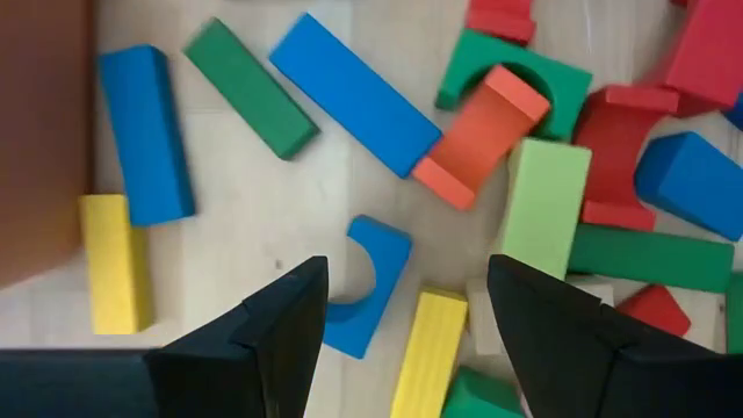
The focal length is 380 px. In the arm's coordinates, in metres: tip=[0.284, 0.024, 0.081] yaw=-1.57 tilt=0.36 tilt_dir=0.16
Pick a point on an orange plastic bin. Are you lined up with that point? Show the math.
Orange plastic bin: at (42, 128)
Where the gripper would land: (405, 253)
Gap right in the picture ≈ -0.175 m
Gap up in the picture ≈ 0.060 m
Picture right, in the arm's axes = (cos(yaw), sin(yaw)) = (cos(-1.57), sin(-1.57)) = (0.001, -1.000)
Picture up, in the arm's axes = (-sin(yaw), cos(yaw)) = (1.000, 0.001)
Move = gap right * picture right + gap up * picture up = -0.175 * (0.001, -1.000) + 0.060 * (1.000, 0.001) = (0.060, 0.175) m
Target = tip + move = (0.284, 0.024) + (0.060, 0.175) = (0.344, 0.199) m
Distance to move = sqrt(0.060^2 + 0.175^2) = 0.185 m
Lined up (within 0.02 m)? 0.185 >= 0.02, so no
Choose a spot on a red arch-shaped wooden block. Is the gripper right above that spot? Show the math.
Red arch-shaped wooden block: at (615, 153)
Where the gripper would land: (405, 253)
Gap right in the picture ≈ 0.096 m
Gap up in the picture ≈ 0.047 m
Picture right, in the arm's axes = (cos(yaw), sin(yaw)) = (cos(-1.57), sin(-1.57)) = (0.001, -1.000)
Picture up, in the arm's axes = (-sin(yaw), cos(yaw)) = (1.000, 0.001)
Move = gap right * picture right + gap up * picture up = 0.096 * (0.001, -1.000) + 0.047 * (1.000, 0.001) = (0.047, -0.096) m
Target = tip + move = (0.284, 0.024) + (0.047, -0.096) = (0.331, -0.072) m
Distance to move = sqrt(0.047^2 + (-0.096)^2) = 0.107 m
Lined up (within 0.02 m)? 0.107 >= 0.02, so no
